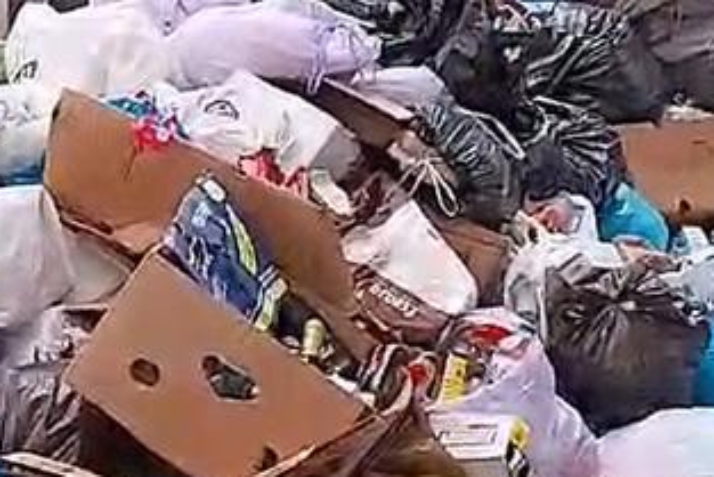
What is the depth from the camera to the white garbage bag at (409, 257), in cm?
410.9
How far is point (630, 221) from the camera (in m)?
5.14
